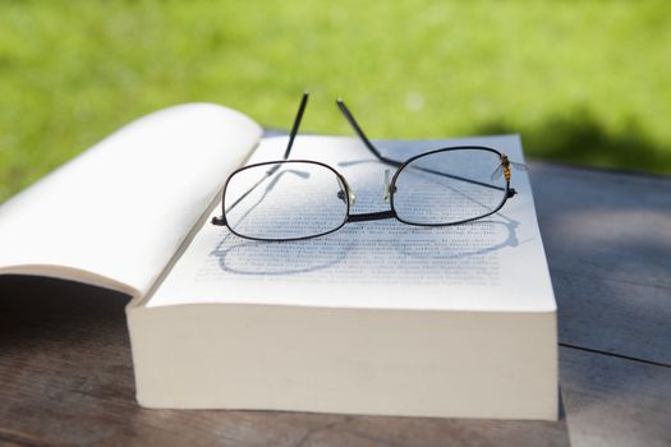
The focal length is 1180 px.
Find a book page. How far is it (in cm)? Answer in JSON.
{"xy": [373, 247], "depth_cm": 47.2}
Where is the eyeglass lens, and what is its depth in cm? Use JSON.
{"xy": [285, 201], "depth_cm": 52.7}
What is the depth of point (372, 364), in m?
0.430
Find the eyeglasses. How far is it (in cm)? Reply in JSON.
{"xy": [332, 196], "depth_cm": 52.9}
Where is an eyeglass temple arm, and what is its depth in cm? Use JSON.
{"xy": [395, 161], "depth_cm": 57.8}
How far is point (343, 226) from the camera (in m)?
0.493
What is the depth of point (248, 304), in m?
0.427
